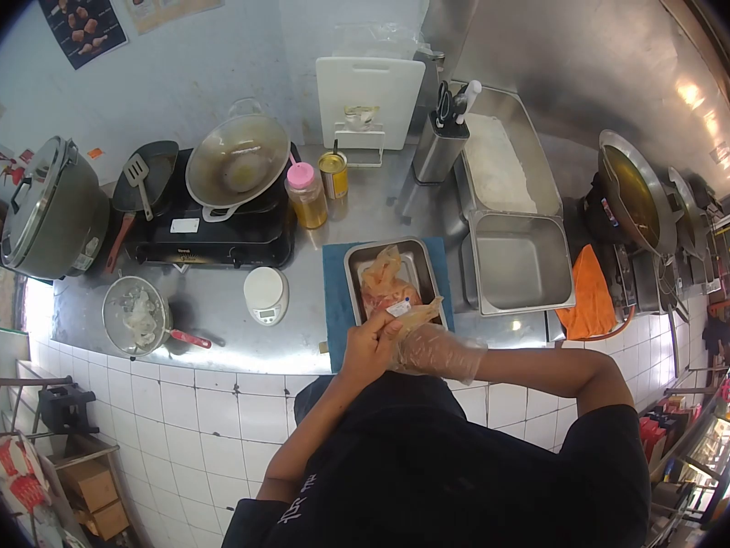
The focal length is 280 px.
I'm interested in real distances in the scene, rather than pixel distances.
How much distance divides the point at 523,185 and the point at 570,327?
0.50 meters

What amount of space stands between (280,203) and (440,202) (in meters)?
0.58

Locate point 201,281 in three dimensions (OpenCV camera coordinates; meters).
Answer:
(-0.480, 0.024, 0.721)

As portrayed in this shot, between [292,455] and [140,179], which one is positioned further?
[140,179]

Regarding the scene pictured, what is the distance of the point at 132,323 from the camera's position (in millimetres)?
571

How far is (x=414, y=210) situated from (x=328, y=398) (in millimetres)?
847

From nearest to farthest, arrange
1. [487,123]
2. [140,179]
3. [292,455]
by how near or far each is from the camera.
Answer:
[292,455], [140,179], [487,123]

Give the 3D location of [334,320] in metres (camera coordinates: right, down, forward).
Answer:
(-0.078, 0.117, 0.704)

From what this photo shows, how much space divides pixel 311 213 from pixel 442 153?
40.7 centimetres

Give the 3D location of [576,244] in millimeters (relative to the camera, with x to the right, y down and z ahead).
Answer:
(872, -118, 907)

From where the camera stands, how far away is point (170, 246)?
69.5 cm

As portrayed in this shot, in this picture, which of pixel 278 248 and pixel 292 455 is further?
pixel 278 248

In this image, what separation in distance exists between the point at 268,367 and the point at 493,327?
2.038 ft

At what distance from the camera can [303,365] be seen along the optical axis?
67.5 centimetres

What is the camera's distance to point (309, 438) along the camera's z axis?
1.248ft

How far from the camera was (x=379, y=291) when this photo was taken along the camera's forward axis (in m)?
0.66

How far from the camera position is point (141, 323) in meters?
0.59

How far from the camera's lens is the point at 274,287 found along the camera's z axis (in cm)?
68.8

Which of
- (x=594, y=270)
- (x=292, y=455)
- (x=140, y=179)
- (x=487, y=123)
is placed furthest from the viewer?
(x=487, y=123)

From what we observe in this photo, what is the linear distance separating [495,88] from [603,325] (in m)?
0.97

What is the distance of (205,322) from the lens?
0.73 metres

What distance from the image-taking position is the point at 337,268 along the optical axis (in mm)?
739
